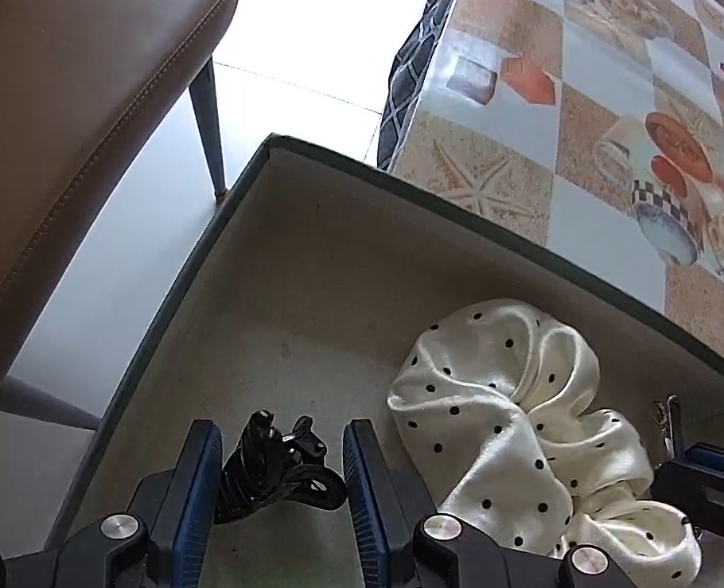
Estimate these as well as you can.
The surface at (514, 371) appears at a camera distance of 5.1 inches.
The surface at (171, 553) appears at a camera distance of 2.6 inches.
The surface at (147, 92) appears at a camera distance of 12.6 inches.
